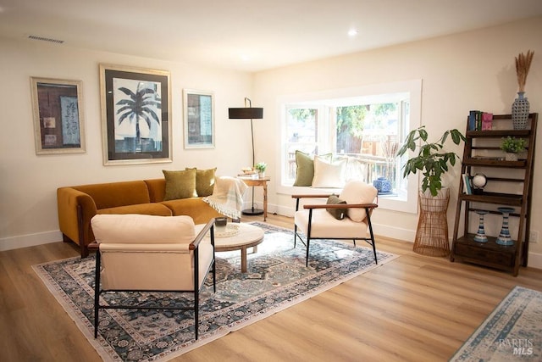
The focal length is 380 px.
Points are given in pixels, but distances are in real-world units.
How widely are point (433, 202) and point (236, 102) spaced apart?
3784 millimetres

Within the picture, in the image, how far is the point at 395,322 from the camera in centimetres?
283

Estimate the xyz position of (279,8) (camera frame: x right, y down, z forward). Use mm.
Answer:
(72, -1548, 3465)

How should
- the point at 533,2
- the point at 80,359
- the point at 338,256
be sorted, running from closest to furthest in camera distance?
the point at 80,359
the point at 533,2
the point at 338,256

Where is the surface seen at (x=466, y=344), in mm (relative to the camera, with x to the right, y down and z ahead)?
(1278, 1070, 2520)

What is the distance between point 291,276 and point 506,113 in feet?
9.18

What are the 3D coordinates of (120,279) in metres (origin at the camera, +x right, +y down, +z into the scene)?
(-1.02, 0.66, 2.60)

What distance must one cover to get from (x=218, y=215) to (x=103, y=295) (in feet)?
7.22

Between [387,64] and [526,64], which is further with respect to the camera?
[387,64]

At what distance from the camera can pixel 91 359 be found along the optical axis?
7.69ft

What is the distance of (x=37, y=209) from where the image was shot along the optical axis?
189 inches

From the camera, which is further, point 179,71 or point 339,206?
point 179,71

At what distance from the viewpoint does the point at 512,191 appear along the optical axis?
4.02 meters

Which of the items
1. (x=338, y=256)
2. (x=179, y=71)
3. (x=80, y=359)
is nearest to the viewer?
(x=80, y=359)

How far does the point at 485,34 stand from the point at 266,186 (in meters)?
3.60

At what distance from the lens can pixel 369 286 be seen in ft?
11.4

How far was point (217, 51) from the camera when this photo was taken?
5.17m

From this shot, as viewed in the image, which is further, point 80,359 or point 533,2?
point 533,2

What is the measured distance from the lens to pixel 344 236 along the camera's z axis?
13.1ft

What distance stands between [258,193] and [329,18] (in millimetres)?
3844

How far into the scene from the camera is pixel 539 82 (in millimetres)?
3787

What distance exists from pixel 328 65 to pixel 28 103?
13.1ft

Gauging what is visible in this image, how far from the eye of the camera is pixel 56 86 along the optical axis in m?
4.81
